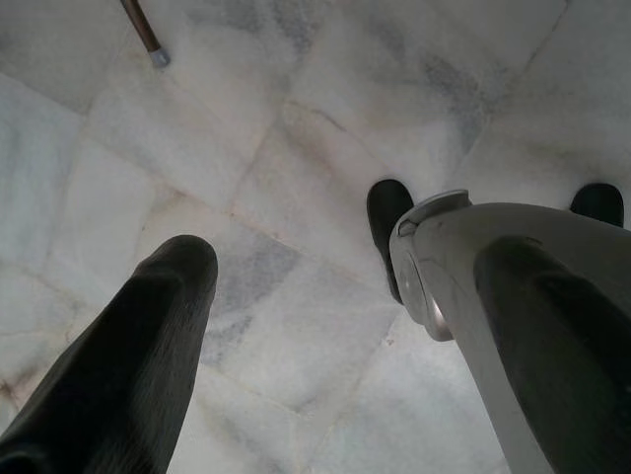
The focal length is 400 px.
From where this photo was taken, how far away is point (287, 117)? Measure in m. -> Looks like 0.58 meters.
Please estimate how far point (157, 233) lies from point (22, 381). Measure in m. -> Just about 0.37 meters.
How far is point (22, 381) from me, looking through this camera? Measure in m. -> Roughly 0.68 meters from the viewpoint.
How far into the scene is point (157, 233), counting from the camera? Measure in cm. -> The depth is 62 centimeters.
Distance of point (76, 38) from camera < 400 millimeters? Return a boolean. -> false
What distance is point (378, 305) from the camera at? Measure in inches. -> The camera is 24 inches from point (378, 305).
